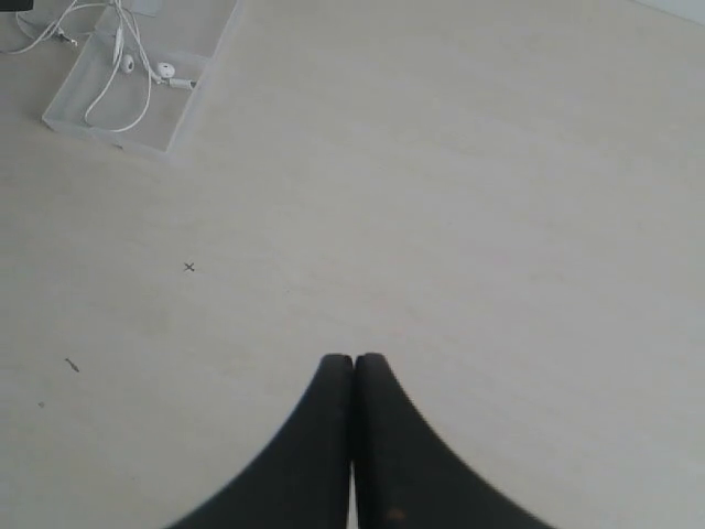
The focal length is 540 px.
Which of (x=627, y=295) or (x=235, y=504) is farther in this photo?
(x=627, y=295)

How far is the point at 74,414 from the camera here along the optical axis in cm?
38.4

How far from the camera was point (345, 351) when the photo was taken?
391 mm

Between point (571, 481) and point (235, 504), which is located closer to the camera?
point (235, 504)

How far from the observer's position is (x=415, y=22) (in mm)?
482

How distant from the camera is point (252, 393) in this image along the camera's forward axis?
38.4cm

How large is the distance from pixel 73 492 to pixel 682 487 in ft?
1.32

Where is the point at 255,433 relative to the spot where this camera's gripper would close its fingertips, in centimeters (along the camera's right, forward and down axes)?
(-6.6, 25.6, 9.9)

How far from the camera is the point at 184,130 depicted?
0.45 metres

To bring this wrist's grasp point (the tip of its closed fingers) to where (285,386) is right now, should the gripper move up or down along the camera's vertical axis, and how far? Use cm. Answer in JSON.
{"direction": "down", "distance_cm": 6.9}

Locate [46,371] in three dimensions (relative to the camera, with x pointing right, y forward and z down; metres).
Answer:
(-0.219, 0.394, 0.092)

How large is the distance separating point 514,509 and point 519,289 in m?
0.35

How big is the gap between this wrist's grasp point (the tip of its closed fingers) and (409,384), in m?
0.27

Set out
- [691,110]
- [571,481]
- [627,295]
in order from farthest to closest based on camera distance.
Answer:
1. [691,110]
2. [627,295]
3. [571,481]

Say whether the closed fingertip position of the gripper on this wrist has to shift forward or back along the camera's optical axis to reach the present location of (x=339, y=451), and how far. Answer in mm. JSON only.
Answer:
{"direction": "back", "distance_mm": 40}

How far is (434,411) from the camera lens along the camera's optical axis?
1.235 ft

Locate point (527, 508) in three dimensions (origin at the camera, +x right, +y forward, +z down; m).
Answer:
(0.114, 0.356, 0.172)

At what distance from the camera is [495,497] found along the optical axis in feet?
0.22

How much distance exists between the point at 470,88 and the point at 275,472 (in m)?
0.43

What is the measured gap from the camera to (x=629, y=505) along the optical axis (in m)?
0.35

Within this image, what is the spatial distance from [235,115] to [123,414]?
24.7 centimetres

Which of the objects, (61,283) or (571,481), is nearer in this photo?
(571,481)

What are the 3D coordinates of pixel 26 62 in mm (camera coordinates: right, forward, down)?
(-283, 479, -159)

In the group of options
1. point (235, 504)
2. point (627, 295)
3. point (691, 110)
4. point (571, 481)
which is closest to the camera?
point (235, 504)

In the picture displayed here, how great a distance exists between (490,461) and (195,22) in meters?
0.43

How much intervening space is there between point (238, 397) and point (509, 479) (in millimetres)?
191

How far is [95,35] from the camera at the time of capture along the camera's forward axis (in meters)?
0.48
